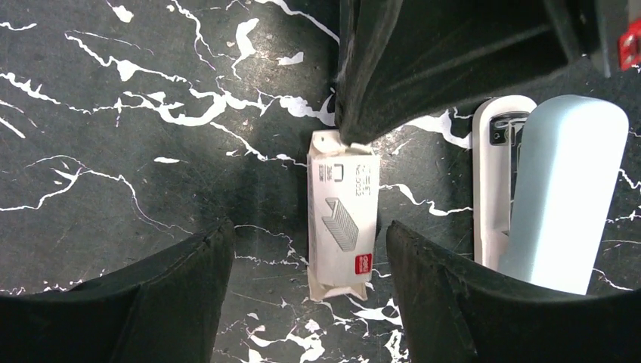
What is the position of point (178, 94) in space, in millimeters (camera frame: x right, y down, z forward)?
(-57, -38, 136)

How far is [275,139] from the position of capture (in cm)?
14.5

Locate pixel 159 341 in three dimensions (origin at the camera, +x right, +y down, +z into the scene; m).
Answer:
(-0.037, 0.037, 0.076)

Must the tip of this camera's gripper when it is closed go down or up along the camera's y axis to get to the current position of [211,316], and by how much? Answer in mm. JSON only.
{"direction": "down", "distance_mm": 29}

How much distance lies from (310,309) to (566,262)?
0.372 ft

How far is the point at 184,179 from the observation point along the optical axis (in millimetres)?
144

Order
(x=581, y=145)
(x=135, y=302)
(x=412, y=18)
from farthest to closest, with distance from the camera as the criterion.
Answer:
(x=581, y=145)
(x=412, y=18)
(x=135, y=302)

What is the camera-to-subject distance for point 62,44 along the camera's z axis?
127 mm

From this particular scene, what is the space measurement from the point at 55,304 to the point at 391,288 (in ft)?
0.492

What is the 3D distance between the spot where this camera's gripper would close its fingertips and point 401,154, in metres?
0.054

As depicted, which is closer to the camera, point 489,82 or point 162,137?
point 489,82

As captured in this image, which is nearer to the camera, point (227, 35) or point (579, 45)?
point (579, 45)

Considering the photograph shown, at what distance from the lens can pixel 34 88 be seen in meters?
0.129

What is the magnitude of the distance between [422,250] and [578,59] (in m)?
0.069

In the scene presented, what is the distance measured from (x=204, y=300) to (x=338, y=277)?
2.16 inches

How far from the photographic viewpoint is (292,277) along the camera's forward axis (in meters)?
0.161

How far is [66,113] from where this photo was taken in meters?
0.133

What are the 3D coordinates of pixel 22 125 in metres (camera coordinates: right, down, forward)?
(-0.119, -0.024, 0.132)

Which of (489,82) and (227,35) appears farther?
(227,35)

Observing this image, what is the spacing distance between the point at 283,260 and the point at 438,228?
0.079 meters

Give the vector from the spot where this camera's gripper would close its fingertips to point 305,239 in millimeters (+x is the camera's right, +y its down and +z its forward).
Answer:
(-2, 9, 8)

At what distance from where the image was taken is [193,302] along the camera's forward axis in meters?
0.098

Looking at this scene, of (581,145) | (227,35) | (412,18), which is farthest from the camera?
(227,35)

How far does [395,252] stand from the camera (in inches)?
5.13

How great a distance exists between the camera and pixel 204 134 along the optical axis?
14.1cm

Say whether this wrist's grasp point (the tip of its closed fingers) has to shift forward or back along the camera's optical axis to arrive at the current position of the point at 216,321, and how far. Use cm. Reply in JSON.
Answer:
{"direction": "back", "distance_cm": 2.8}
